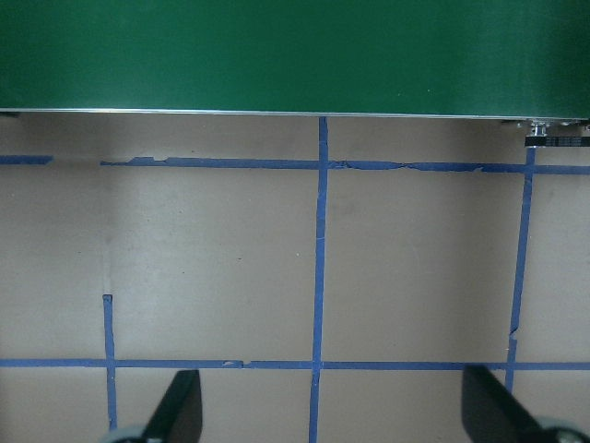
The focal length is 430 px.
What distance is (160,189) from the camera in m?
0.486

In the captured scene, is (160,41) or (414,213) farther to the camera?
(414,213)

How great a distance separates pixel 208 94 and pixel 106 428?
42.2cm

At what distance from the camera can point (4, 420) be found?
51.8cm

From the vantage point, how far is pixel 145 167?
48.2 centimetres

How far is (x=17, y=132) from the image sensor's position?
0.473 m

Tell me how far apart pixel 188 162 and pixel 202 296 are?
15.7cm

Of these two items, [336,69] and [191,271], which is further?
[191,271]

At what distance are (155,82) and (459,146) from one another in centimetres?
33.4

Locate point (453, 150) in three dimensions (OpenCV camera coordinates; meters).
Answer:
(0.177, -0.080, 0.489)

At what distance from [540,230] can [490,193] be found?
7.6cm

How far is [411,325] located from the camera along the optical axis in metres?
0.516

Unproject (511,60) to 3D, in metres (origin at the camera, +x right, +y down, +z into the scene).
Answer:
(0.204, -0.154, 0.409)

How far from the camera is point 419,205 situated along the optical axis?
0.497m

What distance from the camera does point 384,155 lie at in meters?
0.488

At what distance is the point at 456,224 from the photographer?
50.1 cm

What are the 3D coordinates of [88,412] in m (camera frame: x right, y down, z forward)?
(-0.258, 0.234, 0.519)

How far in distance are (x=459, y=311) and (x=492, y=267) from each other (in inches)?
2.60

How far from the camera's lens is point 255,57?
1.311ft

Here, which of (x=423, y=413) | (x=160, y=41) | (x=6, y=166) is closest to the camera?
(x=160, y=41)

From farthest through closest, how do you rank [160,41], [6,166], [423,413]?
[423,413] > [6,166] > [160,41]

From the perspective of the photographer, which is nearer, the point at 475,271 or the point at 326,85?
the point at 326,85

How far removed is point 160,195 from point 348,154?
0.717ft
